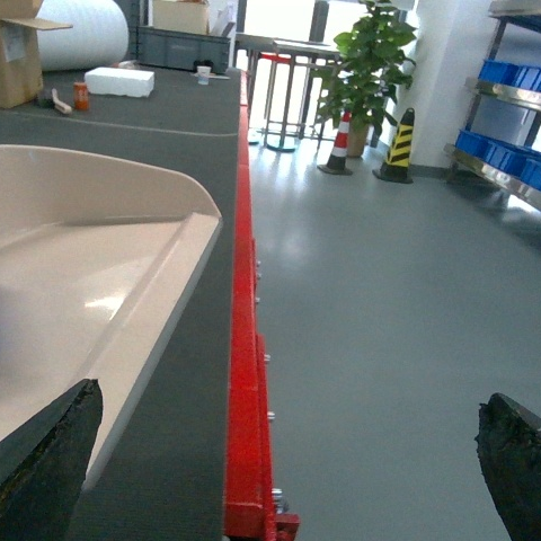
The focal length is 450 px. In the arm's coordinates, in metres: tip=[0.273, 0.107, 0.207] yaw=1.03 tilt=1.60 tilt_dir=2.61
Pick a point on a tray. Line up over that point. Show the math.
Tray: at (97, 259)
Where the gripper would land: below the image
Offset right in the image ≈ -0.100 m
Offset up in the image ≈ 0.186 m
Image right, in the arm's axes = (cos(yaw), sin(yaw)) = (cos(1.03), sin(1.03)) = (0.515, 0.857)
Image up, in the arm's axes = (-sin(yaw), cos(yaw)) = (-0.857, 0.515)
Move = offset right · image right + offset up · image up = -0.100 · (0.515, 0.857) + 0.186 · (-0.857, 0.515) = (-0.211, 0.010) m
Target = tip + move = (0.273, 0.107) + (-0.211, 0.010) = (0.062, 0.117) m
Length of the move = √((-0.211)² + 0.010²) = 0.211 m
Lined up before moving (within 0.02 m)? 0.211 ≥ 0.02, so no
